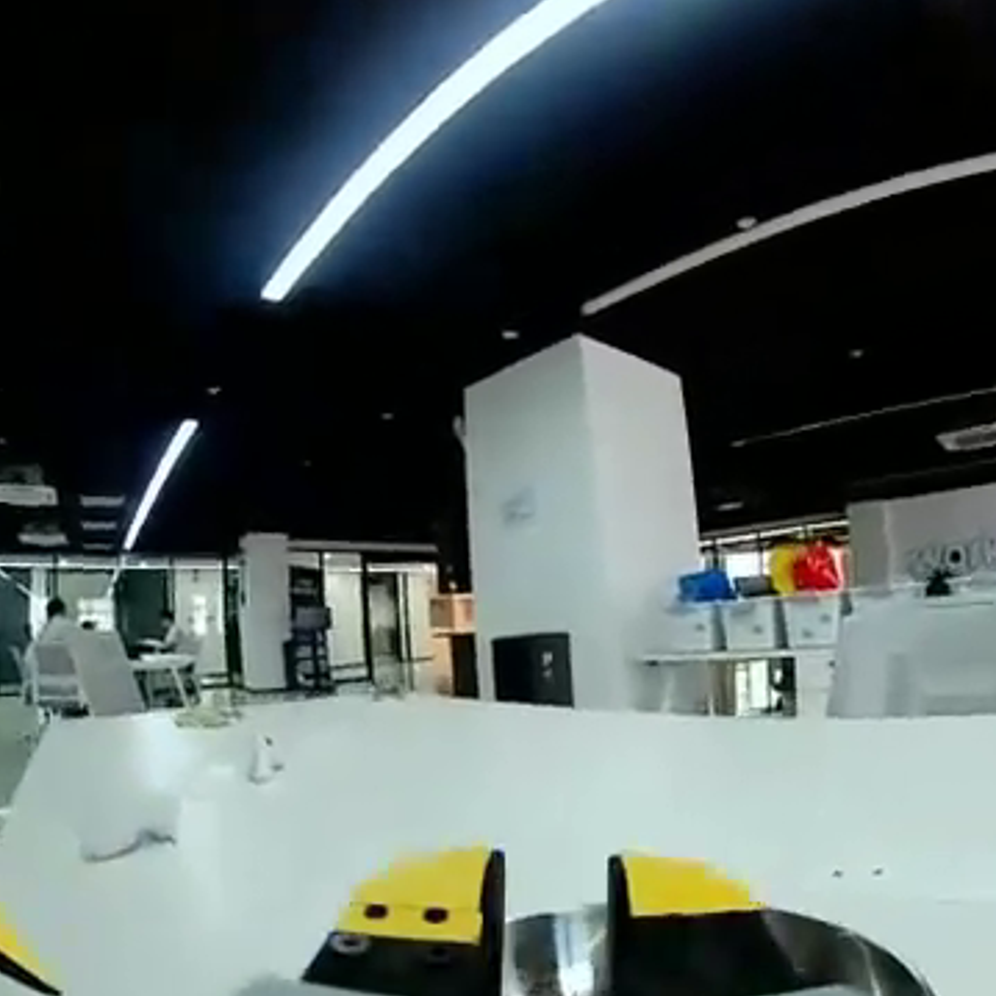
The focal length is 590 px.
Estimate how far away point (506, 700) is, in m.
3.021
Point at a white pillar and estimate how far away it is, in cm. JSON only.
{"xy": [578, 470], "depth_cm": 314.4}
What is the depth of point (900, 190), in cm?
194.6
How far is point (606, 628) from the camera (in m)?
2.953
